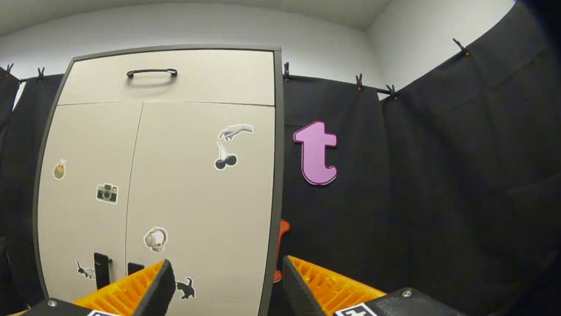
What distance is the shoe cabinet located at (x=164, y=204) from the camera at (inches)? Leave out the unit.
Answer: 13.8
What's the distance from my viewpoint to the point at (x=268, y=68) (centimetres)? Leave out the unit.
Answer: 46.0
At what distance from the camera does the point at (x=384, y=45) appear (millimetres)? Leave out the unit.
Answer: 1560
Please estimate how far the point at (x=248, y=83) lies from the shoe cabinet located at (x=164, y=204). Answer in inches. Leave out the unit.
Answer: 12.1
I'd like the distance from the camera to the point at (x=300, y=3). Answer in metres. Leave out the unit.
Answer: 1.547
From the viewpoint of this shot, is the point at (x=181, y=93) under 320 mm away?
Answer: No.
